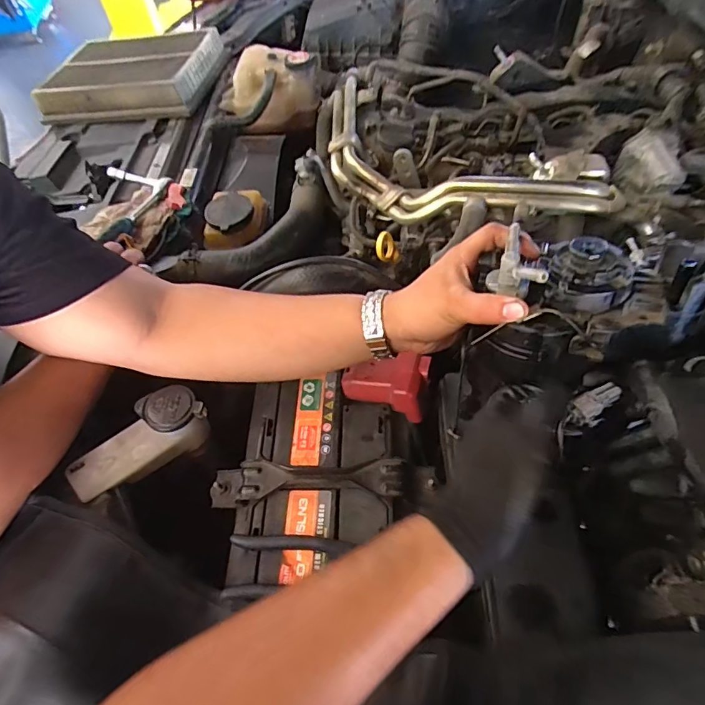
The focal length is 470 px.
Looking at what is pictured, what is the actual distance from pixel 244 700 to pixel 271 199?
0.67 meters

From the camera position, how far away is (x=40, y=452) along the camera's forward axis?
428mm

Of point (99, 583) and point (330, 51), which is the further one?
point (330, 51)

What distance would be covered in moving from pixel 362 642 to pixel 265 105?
0.85 m

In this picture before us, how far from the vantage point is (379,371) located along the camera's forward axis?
50.2 centimetres

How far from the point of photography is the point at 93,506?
0.43 meters

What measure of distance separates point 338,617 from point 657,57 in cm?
114.9

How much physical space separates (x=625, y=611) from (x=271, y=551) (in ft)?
1.12

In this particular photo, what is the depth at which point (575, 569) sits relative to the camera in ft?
1.34

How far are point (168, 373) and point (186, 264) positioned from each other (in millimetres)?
188

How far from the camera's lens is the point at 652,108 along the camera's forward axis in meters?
0.69

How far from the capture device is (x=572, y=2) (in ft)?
3.89

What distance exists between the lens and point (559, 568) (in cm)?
40.9

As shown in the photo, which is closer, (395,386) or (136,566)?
(136,566)

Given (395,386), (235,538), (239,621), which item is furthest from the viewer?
(395,386)

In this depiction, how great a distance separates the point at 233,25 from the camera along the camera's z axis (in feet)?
3.82

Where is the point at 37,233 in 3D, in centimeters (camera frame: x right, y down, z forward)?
(-29.0, -11.0, 43.4)

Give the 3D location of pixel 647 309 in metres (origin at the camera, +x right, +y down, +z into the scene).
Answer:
(0.219, -0.032, 0.349)

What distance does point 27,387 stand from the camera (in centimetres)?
44.2

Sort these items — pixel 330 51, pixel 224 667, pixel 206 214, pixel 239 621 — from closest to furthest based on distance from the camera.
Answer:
1. pixel 224 667
2. pixel 239 621
3. pixel 206 214
4. pixel 330 51

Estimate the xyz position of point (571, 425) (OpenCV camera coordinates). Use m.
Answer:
(0.178, 0.060, 0.383)

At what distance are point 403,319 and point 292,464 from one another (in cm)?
18.3

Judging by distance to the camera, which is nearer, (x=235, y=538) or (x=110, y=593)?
(x=110, y=593)
